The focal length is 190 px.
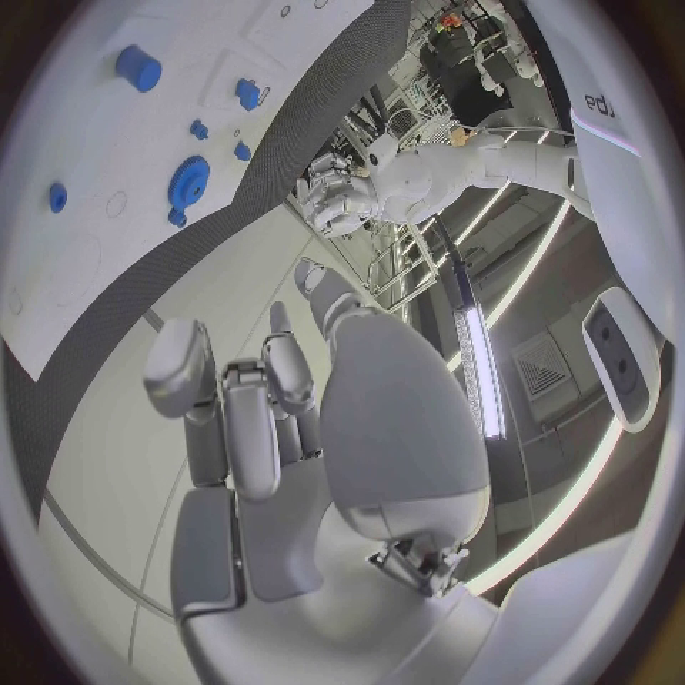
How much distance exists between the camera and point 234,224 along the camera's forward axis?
45.8cm

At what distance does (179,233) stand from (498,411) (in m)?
0.872

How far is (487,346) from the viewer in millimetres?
533

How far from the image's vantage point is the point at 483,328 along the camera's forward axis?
54.9 cm

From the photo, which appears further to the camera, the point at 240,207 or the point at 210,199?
the point at 240,207

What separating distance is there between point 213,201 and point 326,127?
39.0 centimetres

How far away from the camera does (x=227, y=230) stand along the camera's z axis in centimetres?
43.9

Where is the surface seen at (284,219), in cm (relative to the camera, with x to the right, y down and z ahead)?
(-36.5, -71.4, 125.2)

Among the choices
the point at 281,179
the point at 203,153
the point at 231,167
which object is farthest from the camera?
the point at 281,179

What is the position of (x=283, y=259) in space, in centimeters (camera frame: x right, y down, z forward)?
(-36.4, -47.0, 127.1)

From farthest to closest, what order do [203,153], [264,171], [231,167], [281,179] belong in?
[281,179] > [264,171] > [231,167] > [203,153]

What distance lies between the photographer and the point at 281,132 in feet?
0.961

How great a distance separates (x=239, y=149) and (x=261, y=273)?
3.284 feet

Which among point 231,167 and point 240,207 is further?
point 240,207

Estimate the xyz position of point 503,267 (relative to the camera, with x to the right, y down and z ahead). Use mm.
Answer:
(2643, -955, 2274)

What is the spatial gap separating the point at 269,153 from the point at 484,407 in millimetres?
809

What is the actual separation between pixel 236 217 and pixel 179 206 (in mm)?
291

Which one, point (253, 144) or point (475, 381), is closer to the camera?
point (253, 144)

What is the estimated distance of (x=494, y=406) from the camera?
47.6 cm

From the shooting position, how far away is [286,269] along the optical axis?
129.2 cm

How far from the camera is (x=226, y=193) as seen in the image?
0.294 meters

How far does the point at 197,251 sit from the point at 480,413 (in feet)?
2.858

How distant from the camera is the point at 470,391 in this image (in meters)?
0.542
